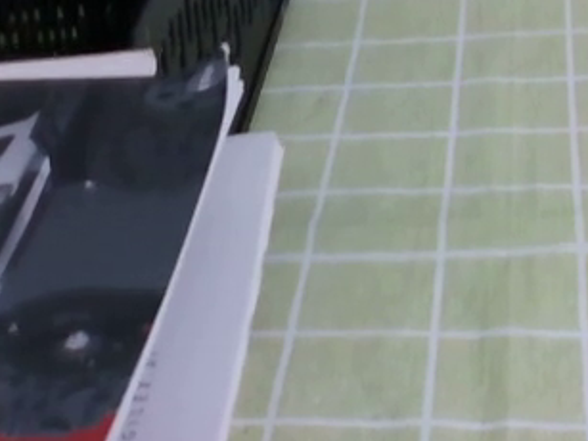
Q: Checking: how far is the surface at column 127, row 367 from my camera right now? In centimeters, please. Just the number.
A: 22.0
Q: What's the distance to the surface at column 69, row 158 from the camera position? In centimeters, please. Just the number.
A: 28.0
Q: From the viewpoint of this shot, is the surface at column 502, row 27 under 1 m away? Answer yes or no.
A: yes
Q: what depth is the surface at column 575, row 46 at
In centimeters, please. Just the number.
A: 50.4
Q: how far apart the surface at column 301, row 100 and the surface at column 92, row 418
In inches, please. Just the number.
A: 11.9
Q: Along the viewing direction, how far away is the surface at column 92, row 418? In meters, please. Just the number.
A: 0.210
